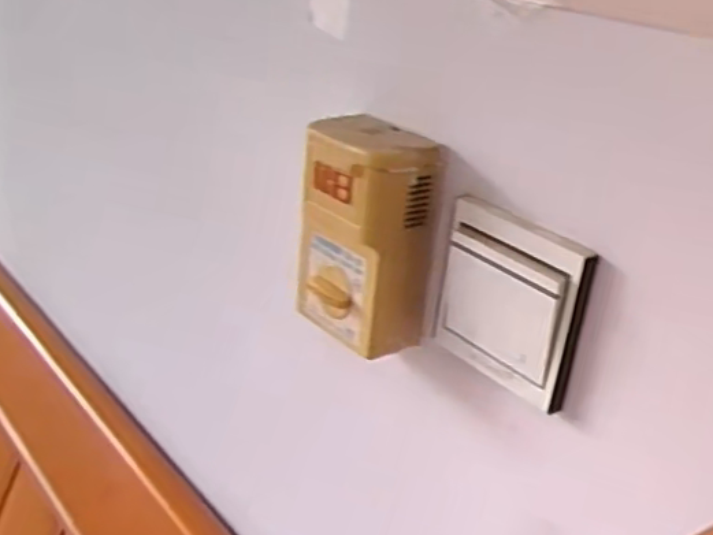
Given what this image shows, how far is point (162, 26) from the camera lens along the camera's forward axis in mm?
1400

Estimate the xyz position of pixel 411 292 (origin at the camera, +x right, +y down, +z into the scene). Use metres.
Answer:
(0.031, 0.014, 0.461)

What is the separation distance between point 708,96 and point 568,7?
7.9 cm

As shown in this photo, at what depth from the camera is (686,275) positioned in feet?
1.13

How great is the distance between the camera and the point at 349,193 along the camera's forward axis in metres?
0.44

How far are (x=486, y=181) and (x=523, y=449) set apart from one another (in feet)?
1.73

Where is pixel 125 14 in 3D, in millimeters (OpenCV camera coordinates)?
(-395, -433, 1358)

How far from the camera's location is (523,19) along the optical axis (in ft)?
1.26

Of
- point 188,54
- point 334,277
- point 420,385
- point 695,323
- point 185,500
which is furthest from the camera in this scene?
point 188,54

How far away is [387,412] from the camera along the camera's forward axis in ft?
3.01

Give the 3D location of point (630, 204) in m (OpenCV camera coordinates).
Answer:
(0.125, -0.029, 0.365)

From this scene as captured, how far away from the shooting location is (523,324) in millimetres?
403

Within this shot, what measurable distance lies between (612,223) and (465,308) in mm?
94

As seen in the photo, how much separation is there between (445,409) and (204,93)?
2.948 feet

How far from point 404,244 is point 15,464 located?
685 millimetres

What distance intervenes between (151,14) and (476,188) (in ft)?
3.60

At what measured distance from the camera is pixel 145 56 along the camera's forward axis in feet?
4.56

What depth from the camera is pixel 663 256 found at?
13.93 inches

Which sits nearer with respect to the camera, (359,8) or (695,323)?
(695,323)

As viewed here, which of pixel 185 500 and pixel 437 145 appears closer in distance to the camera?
pixel 437 145

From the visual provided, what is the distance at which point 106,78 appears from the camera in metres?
1.30

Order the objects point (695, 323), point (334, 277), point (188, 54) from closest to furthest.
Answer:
point (695, 323)
point (334, 277)
point (188, 54)

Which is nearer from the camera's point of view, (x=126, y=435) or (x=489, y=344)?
(x=489, y=344)
